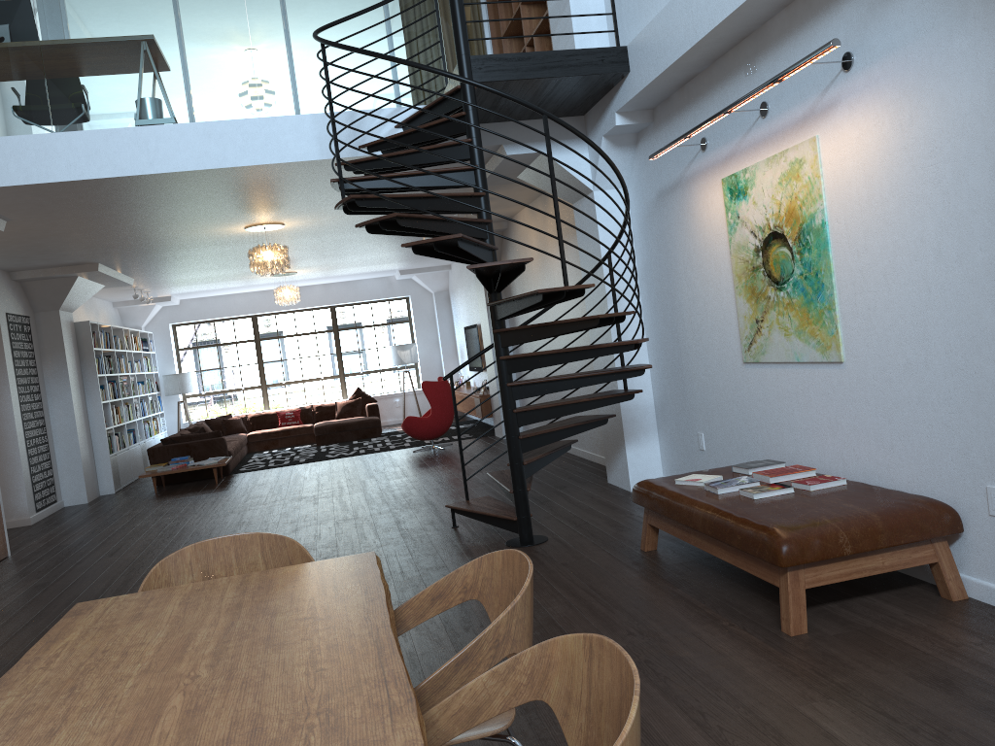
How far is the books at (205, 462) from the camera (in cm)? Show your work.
Endpoints: (189, 464), (217, 460)
Actual size ≈ 38.1 cm
Size in pixels = √((217 − 189)² + (464 − 460)²) = 28 px
Focal length ≈ 860 px
Distance from the camera = focal length × actual size / size in pixels = 860 × 38.1 / 28 = 1170.2 cm
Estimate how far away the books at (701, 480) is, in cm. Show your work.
Endpoints: (675, 479), (722, 479)
Actual size ≈ 27.5 cm
Size in pixels = 722 − 675 = 47 px
Distance from the camera = focal length × actual size / size in pixels = 860 × 27.5 / 47 = 503.2 cm
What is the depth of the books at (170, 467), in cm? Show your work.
Endpoints: (155, 470), (188, 464)
Actual size ≈ 45.2 cm
Size in pixels = √((188 − 155)² + (470 − 464)²) = 34 px
Distance from the camera = focal length × actual size / size in pixels = 860 × 45.2 / 34 = 1143.3 cm
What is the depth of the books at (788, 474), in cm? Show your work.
Endpoints: (754, 477), (815, 469)
Actual size ≈ 34.1 cm
Size in pixels = √((815 − 754)² + (477 − 469)²) = 62 px
Distance from the camera = focal length × actual size / size in pixels = 860 × 34.1 / 62 = 473.0 cm
